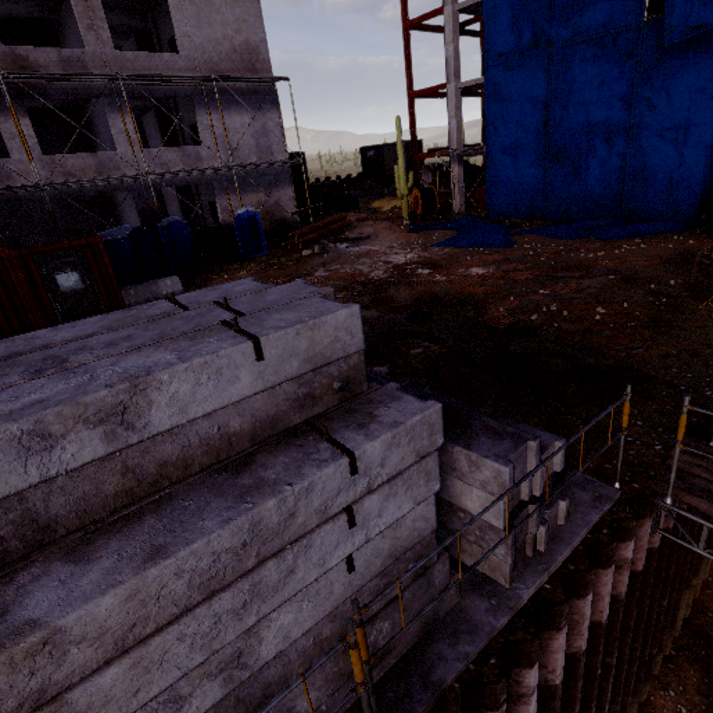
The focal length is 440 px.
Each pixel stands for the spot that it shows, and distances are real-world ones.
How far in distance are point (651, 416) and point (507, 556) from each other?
13.3ft

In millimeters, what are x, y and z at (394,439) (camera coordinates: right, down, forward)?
(285, 588, 3173)

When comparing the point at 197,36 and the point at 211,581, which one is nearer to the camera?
the point at 211,581

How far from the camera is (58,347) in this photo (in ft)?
11.1

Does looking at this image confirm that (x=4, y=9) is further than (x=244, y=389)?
Yes

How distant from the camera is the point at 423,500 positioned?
11.5 feet

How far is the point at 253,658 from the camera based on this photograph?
2881mm

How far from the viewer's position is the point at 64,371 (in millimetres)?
2920

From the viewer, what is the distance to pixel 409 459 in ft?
10.9

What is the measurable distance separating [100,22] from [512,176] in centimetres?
2052

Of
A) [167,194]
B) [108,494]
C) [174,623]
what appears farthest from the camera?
[167,194]

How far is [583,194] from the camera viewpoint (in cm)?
2091

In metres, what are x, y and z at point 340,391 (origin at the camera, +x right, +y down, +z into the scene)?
(-0.11, 0.28, 3.57)

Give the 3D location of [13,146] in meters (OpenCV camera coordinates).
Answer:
(-14.04, -8.68, 19.25)

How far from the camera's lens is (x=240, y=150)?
24.4 m

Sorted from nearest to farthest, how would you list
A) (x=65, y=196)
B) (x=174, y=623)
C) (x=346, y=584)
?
(x=174, y=623)
(x=346, y=584)
(x=65, y=196)

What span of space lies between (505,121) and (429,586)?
82.3 ft

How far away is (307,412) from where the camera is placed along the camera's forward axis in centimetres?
342

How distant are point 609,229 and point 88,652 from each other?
20.8 meters

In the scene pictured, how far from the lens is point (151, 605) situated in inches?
94.4

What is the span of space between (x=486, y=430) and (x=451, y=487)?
0.68 metres

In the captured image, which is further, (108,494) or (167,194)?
(167,194)

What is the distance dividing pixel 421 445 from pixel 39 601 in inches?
92.0
